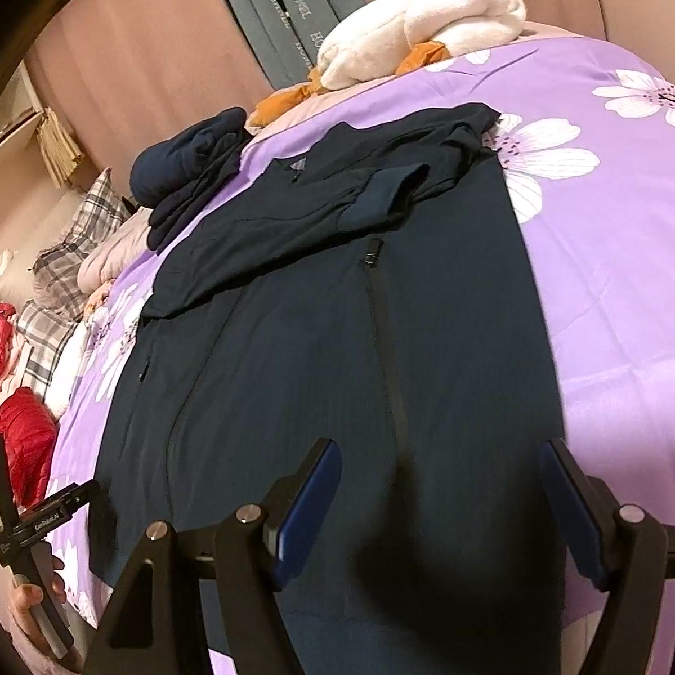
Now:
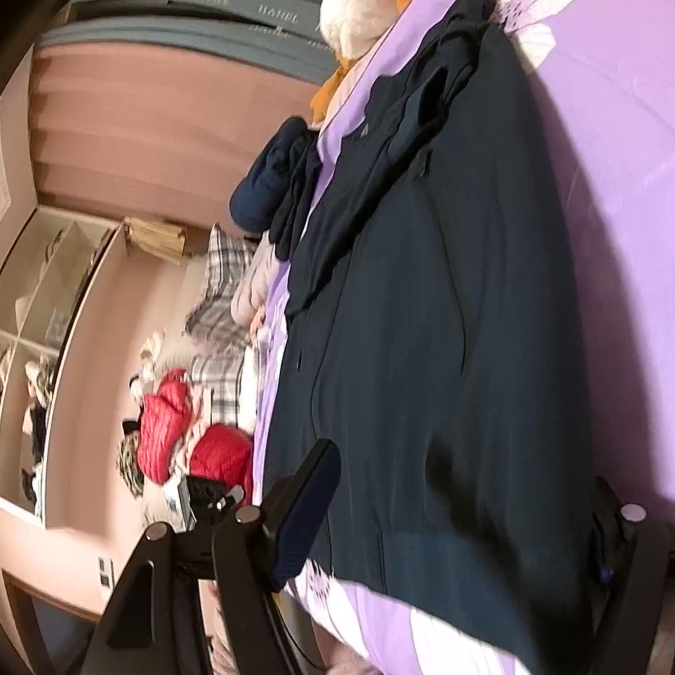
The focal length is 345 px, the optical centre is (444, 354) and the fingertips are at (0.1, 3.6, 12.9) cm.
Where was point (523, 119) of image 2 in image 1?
[503, 269]
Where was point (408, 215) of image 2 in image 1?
[337, 293]
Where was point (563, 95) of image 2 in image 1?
[539, 267]
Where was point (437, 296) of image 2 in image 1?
[361, 400]
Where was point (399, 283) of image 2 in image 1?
[312, 363]
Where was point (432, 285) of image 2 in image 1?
[357, 386]
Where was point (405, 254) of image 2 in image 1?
[325, 336]
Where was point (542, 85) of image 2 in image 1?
[524, 244]
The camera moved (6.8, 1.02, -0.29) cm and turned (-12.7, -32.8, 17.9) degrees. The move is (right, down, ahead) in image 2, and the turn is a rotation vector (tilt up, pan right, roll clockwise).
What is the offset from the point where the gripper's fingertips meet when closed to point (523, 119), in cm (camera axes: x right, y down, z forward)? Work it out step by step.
Same point in image 1: (503, 269)
Lens distortion: too large to triangulate
Depth ≈ 14.1 cm
Right of the camera ≈ 4.0 cm
Down from the camera ≈ -11.8 cm
From the fingertips = (right, down, depth) − fingertips = (4.0, -11.8, 14.1) − (0.1, 3.6, 12.9) = (3.9, -15.4, 1.2) cm
Is that point where the fingertips would close? no
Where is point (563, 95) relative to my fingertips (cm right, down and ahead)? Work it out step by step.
Same point in image 1: (539, 267)
Lens distortion: too large to triangulate
Depth ≈ 13.0 cm
Right of the camera ≈ 6.0 cm
Down from the camera ≈ -13.1 cm
From the fingertips = (right, down, depth) − fingertips = (6.0, -13.1, 13.0) − (0.1, 3.6, 12.9) = (5.9, -16.7, 0.1) cm
Is that point where the fingertips would close? no
